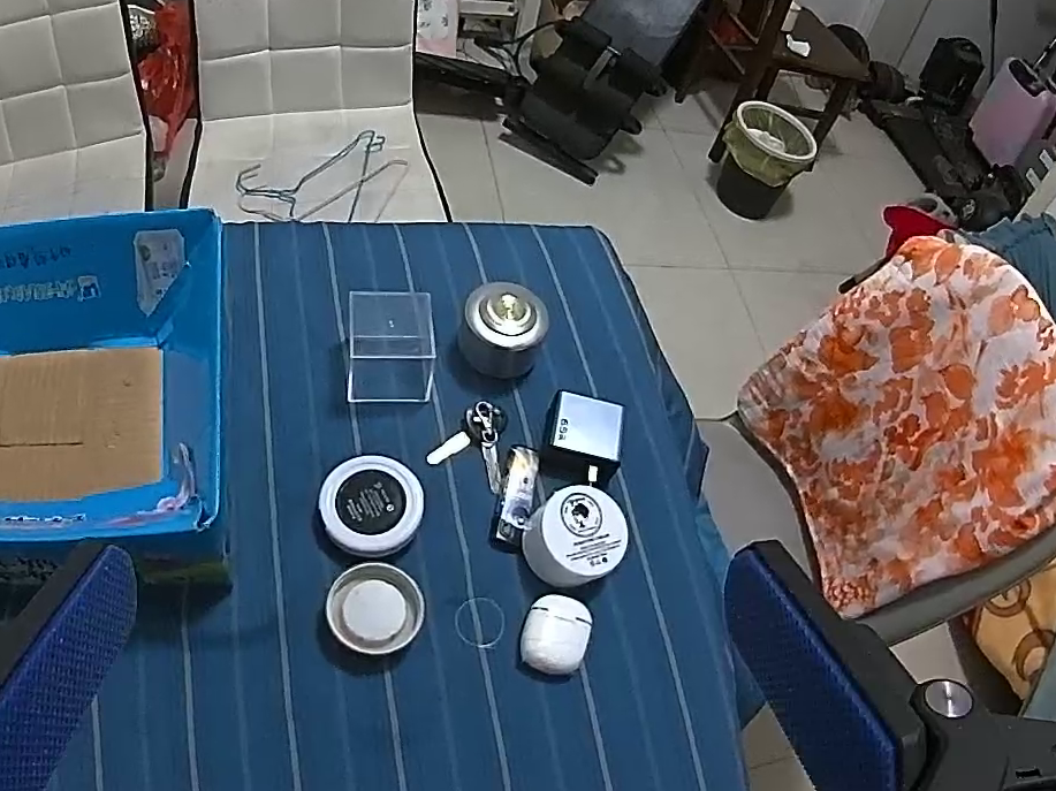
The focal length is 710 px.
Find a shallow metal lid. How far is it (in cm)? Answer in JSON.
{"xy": [375, 608], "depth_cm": 44.6}
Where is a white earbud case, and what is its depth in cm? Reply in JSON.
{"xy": [554, 633], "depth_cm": 44.4}
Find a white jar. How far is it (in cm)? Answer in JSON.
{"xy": [577, 535], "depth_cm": 46.9}
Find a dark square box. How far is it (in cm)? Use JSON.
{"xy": [589, 435], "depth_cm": 53.0}
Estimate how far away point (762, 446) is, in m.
0.91
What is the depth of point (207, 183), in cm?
112.1
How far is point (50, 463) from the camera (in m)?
0.49
